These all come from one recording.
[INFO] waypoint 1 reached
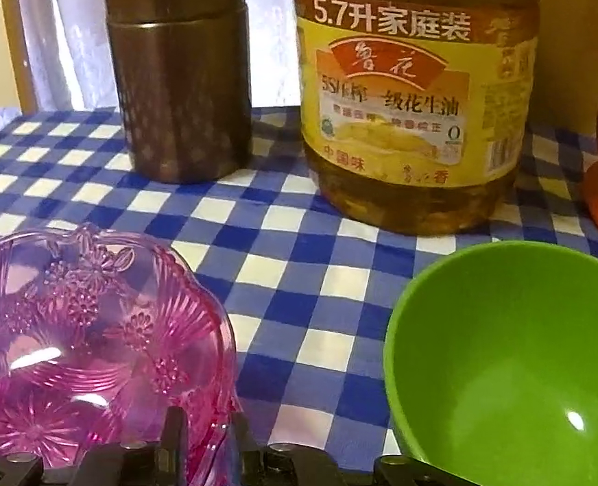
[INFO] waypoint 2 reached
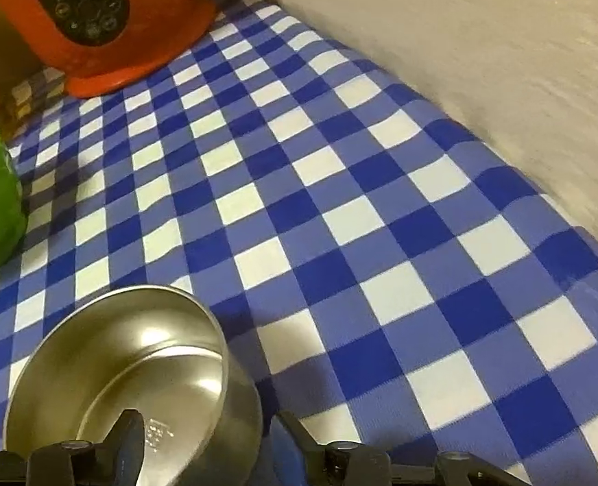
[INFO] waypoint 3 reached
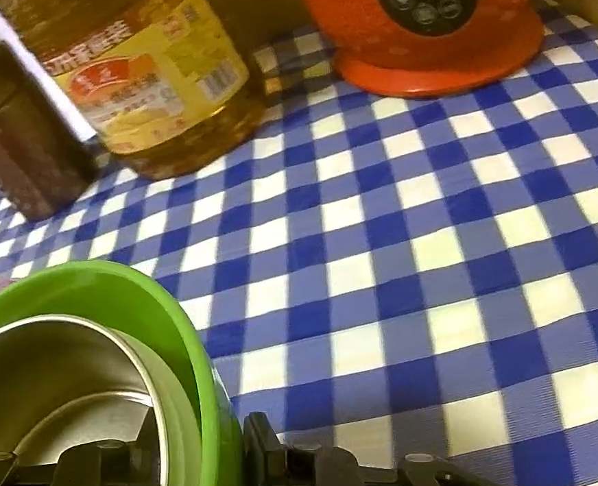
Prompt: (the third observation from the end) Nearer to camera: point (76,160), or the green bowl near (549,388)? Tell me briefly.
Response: The green bowl near (549,388), by the look of it.

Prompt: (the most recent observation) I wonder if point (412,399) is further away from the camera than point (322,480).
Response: yes

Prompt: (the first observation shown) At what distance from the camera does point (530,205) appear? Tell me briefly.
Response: Estimated at 388 mm.

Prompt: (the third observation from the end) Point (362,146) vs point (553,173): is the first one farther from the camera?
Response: no

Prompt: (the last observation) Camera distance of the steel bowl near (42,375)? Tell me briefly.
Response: The camera is 145 mm from the steel bowl near (42,375).

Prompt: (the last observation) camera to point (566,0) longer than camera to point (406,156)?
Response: yes

